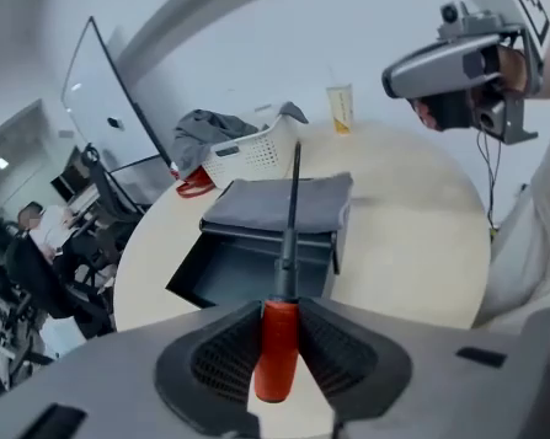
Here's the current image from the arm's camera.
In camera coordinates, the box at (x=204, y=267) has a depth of 343 mm.
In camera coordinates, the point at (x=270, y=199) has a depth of 310 mm.
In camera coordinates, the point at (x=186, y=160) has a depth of 459 mm.
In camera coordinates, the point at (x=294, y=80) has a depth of 678 mm.
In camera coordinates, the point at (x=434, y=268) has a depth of 216 mm.
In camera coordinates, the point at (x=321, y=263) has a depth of 276 mm.
